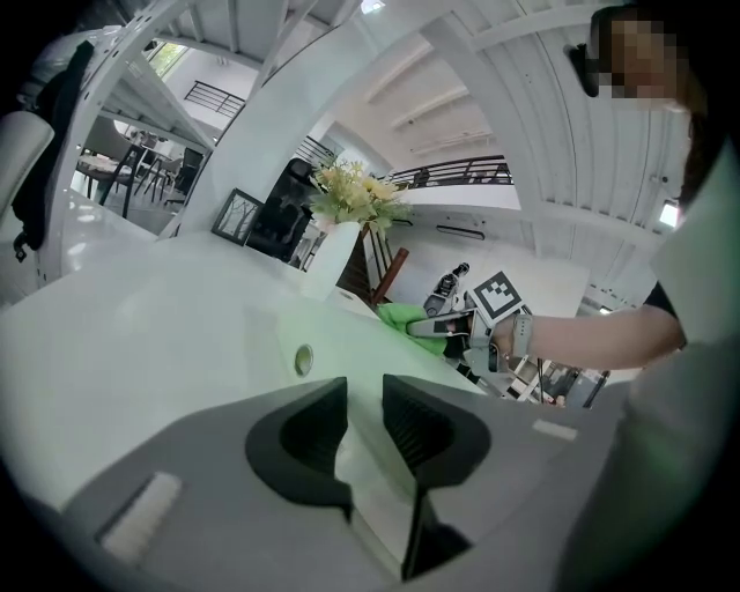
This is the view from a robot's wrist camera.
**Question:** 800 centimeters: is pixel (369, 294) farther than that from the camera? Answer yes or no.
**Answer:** No

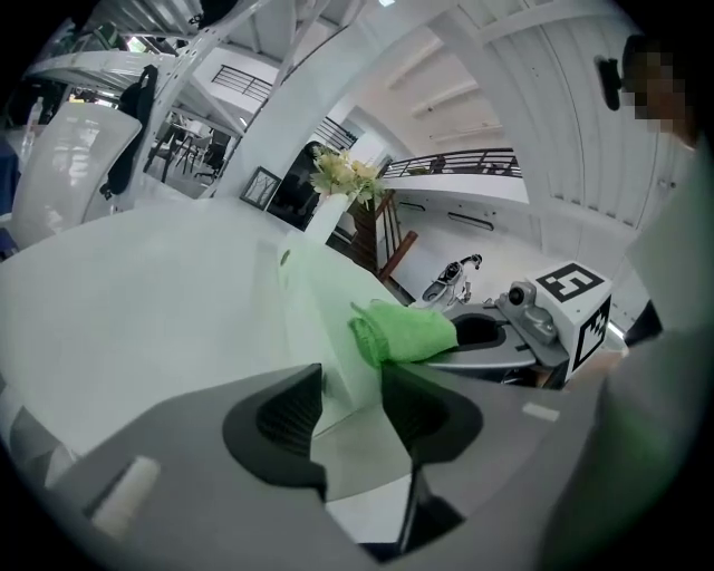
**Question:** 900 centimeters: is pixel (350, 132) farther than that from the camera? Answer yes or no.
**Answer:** No

